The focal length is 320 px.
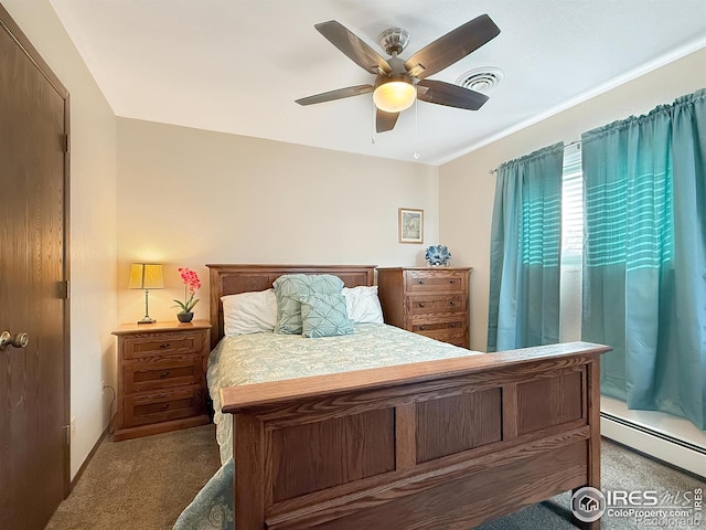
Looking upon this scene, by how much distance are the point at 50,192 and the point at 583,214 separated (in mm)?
3377

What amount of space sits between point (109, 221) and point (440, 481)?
9.47 ft

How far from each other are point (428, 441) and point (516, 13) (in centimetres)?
210

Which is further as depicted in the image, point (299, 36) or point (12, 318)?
point (299, 36)

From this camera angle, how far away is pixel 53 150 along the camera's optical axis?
5.25ft

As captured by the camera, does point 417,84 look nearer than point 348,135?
Yes

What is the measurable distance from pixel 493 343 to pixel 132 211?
3.57 meters

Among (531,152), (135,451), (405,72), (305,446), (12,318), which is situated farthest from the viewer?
(531,152)

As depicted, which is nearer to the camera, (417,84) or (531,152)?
(417,84)

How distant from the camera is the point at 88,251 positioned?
6.92 feet

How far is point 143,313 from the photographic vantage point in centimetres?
286

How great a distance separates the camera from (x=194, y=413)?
2566 mm

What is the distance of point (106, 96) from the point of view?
2488 millimetres

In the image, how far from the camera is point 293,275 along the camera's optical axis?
9.55ft

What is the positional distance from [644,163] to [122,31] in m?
3.28

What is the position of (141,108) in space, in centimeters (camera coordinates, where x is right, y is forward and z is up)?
(-175, 269, 129)

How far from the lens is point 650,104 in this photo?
2.15 meters

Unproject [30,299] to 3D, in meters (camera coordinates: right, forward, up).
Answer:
(-1.38, 1.38, -0.15)

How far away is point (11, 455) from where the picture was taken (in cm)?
125

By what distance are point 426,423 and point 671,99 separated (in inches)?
99.5

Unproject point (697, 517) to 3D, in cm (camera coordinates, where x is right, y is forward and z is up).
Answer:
(166, 156, -121)

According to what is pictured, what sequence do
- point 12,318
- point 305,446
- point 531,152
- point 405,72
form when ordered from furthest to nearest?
point 531,152 > point 405,72 > point 12,318 > point 305,446

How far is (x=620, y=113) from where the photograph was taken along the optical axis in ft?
7.61
